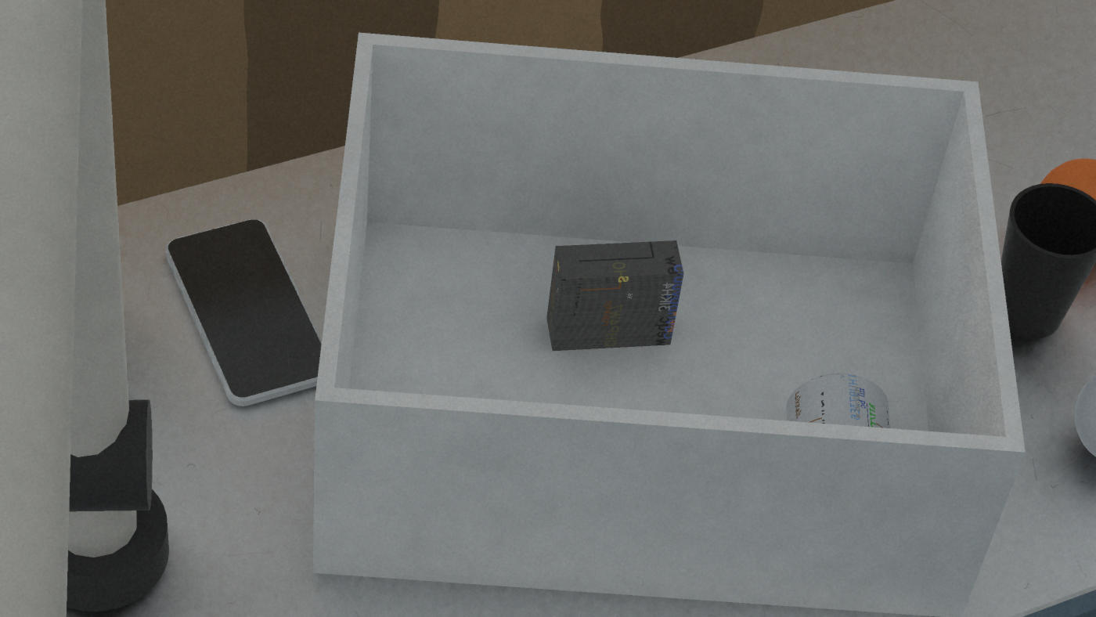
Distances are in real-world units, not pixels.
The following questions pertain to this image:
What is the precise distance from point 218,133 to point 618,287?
0.65 m

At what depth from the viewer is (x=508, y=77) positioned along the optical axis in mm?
1530

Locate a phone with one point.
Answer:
(246, 311)

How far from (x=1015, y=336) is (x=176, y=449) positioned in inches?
22.48

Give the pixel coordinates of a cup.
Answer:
[1039,270]

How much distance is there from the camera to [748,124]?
1.56 meters

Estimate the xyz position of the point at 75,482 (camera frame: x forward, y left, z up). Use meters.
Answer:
(1.339, 0.266, -0.098)

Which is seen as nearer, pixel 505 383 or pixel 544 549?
pixel 544 549

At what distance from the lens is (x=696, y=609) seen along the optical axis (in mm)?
1456

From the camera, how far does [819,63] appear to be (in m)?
1.78

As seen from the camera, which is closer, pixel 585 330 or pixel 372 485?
pixel 372 485

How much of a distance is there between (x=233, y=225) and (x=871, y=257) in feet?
1.45

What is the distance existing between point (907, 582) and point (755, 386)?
19.2cm

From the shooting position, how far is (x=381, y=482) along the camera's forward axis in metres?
1.38

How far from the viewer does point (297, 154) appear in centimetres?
214.4

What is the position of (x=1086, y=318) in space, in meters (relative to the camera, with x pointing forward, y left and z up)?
(1.638, -0.371, -0.007)

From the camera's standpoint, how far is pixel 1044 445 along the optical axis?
1562 mm

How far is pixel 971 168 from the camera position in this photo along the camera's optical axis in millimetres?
1487
